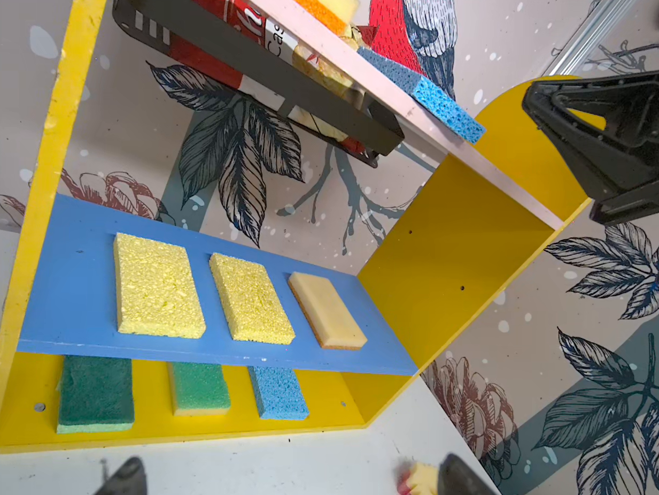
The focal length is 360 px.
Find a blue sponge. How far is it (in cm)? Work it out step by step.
Location: (415, 83)
Edges: (378, 54), (480, 137)
Apparent span = √((480 − 378)² + (137 − 54)²) = 132 px
Real span ≈ 10.4 cm
Distance = focal length × real span ÷ apparent span = 360 × 10.4 ÷ 132 = 28.4 cm
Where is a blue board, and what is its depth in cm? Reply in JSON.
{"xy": [73, 304], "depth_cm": 30.5}
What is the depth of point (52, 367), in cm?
39.2
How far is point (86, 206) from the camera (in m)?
0.410
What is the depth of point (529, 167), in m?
0.465
